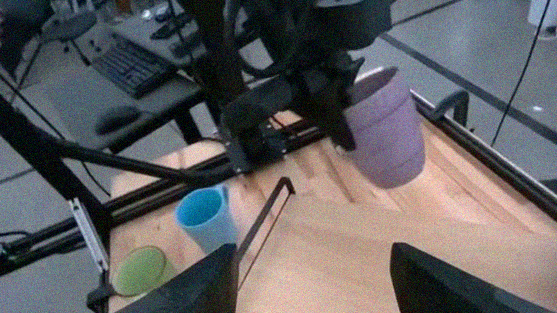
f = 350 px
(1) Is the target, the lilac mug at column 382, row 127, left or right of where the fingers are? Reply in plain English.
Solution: Going by the photo, right.
